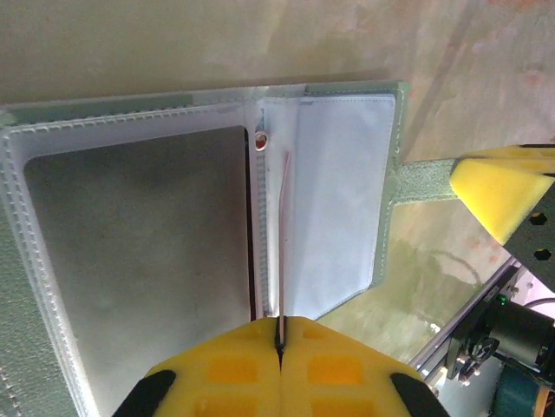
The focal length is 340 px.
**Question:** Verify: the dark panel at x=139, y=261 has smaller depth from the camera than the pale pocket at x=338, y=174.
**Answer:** yes

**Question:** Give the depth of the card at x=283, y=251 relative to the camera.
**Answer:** 13.1 cm

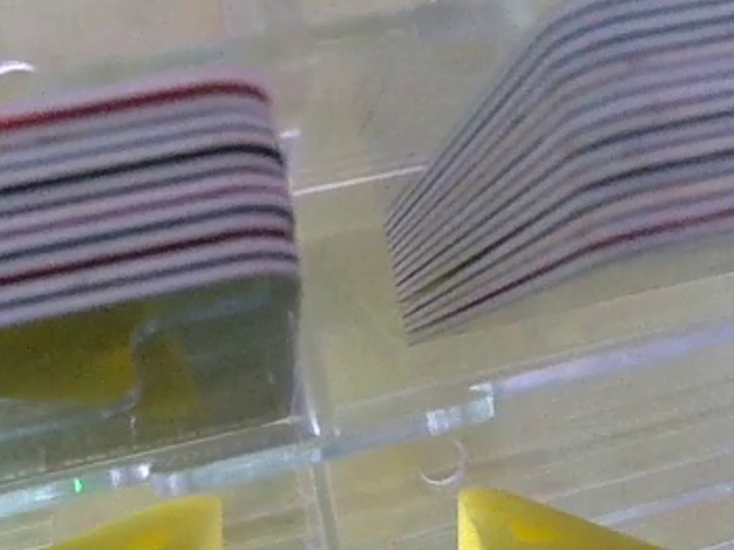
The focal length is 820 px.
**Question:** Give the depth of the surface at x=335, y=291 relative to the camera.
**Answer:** 13.5 cm

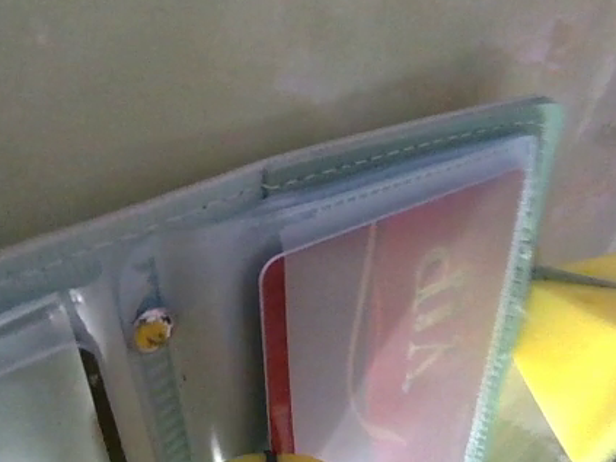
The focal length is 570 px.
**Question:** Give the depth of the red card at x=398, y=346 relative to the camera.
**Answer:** 9.5 cm

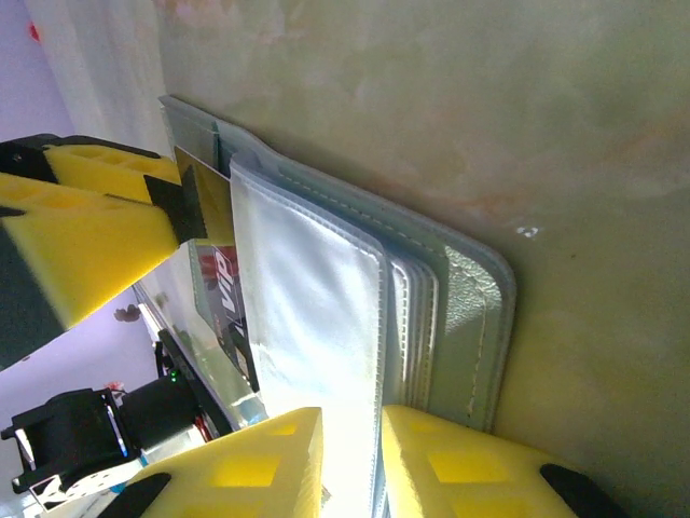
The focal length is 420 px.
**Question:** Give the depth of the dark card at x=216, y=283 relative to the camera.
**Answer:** 15.9 cm

